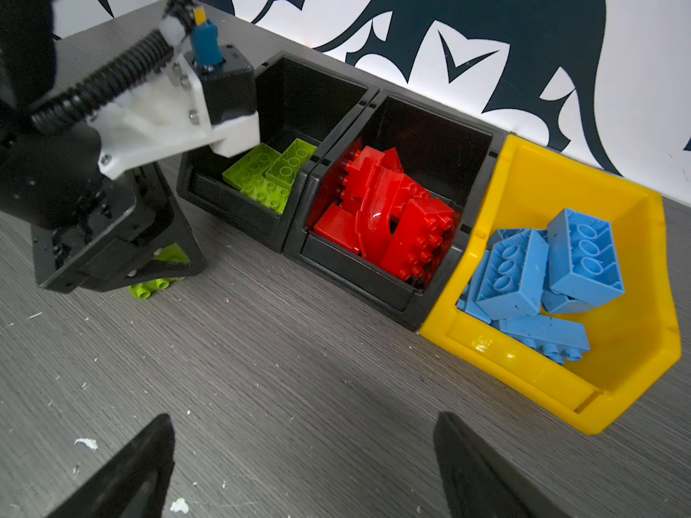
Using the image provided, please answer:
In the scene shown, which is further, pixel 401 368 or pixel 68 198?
pixel 401 368

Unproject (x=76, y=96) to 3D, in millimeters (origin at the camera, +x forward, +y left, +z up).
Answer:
(104, 108, 61)

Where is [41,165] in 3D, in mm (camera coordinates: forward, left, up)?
(114, 135, 39)

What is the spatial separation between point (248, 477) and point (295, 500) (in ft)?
0.107

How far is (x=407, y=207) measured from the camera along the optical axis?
227 mm

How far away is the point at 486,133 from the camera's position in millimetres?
272

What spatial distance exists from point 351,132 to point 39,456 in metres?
0.313

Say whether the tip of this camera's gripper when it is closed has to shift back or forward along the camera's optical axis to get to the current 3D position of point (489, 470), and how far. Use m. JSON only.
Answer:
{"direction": "back", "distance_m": 0.022}

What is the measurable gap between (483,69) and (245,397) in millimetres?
474

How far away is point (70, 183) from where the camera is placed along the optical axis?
126 mm

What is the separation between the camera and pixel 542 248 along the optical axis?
8.91 inches

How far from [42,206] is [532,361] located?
286 millimetres

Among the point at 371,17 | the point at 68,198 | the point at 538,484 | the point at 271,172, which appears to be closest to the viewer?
the point at 68,198

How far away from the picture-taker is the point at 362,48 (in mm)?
477

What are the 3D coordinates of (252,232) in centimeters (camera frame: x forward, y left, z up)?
(24.4, 8.2, 2.2)

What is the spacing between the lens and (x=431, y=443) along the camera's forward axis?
20.9 cm

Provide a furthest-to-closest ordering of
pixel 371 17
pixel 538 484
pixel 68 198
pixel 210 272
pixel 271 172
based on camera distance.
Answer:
pixel 371 17 → pixel 271 172 → pixel 210 272 → pixel 538 484 → pixel 68 198

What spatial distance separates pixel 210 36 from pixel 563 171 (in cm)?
27.6

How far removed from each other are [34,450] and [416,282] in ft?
0.969

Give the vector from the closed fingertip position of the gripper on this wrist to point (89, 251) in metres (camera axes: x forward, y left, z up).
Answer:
(0.039, 0.119, 0.055)

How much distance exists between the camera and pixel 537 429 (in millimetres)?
225

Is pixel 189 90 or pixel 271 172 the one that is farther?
pixel 271 172

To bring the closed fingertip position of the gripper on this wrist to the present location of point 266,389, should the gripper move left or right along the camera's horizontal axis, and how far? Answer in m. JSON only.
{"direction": "left", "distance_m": 0.050}

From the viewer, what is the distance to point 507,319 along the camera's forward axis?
22.5 centimetres

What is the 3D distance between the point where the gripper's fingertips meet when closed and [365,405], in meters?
0.133

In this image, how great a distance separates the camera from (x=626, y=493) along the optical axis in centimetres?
21.4

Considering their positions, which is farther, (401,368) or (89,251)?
(401,368)
